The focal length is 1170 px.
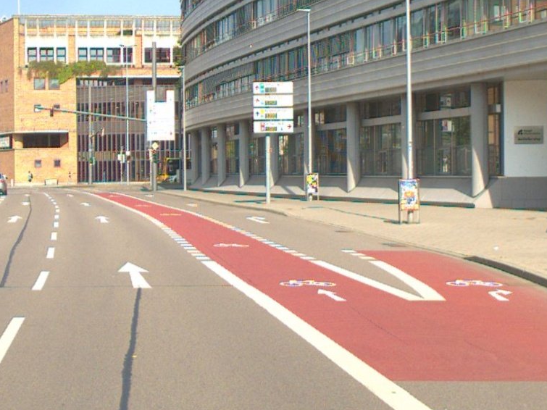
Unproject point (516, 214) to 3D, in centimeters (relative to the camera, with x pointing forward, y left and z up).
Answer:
(3557, -727, -25)

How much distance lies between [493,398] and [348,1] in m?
45.0

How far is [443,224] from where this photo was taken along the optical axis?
32729 millimetres

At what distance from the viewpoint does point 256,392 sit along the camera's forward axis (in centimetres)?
830

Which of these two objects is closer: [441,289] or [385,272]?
[441,289]

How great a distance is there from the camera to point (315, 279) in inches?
691

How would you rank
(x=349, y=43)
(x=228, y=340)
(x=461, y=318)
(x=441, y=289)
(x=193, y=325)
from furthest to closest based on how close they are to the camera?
(x=349, y=43), (x=441, y=289), (x=461, y=318), (x=193, y=325), (x=228, y=340)

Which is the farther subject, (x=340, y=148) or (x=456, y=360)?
(x=340, y=148)

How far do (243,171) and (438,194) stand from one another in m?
27.0

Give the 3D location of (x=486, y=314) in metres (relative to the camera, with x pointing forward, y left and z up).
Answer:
(13.19, -2.36, -1.16)

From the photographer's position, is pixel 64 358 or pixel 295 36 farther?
pixel 295 36

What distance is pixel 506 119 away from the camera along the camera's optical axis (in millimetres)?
41848

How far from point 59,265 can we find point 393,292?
21.7 ft

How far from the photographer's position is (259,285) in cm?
1648

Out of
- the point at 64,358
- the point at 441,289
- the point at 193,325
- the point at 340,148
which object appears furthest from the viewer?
the point at 340,148

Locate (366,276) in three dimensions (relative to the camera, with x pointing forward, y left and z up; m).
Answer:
(18.17, -1.44, -1.04)

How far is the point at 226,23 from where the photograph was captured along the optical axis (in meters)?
72.0

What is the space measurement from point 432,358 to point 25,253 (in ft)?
44.9

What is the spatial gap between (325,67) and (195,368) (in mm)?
46289

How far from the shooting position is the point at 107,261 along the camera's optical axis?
67.9 ft

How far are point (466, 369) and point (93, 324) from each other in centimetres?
415

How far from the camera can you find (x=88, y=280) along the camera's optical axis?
17067 mm

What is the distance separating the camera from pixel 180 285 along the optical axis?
16.6 metres
